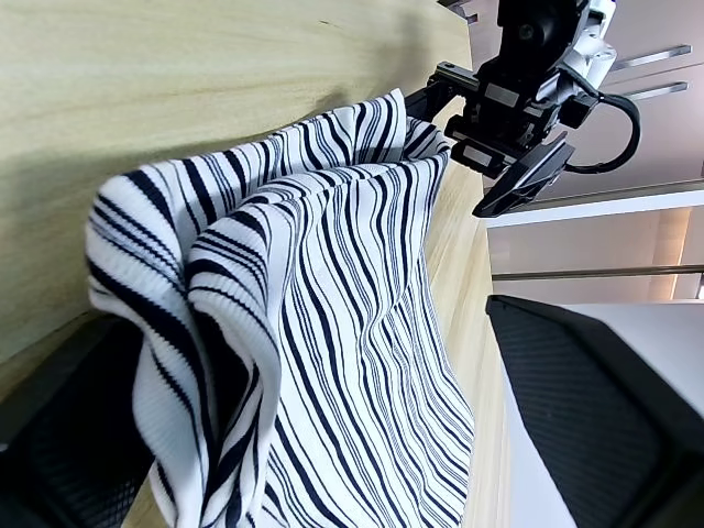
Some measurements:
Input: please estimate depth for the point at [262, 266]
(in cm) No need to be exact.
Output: Looks like 8cm.
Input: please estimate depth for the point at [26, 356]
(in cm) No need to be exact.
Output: Looks like 6cm.
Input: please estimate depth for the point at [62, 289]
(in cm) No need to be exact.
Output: Looks like 7cm.
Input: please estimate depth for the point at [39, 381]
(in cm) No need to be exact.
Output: Looks like 5cm.
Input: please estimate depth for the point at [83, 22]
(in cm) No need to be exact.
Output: Looks like 7cm.
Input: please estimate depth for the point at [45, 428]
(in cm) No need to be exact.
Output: Looks like 5cm.
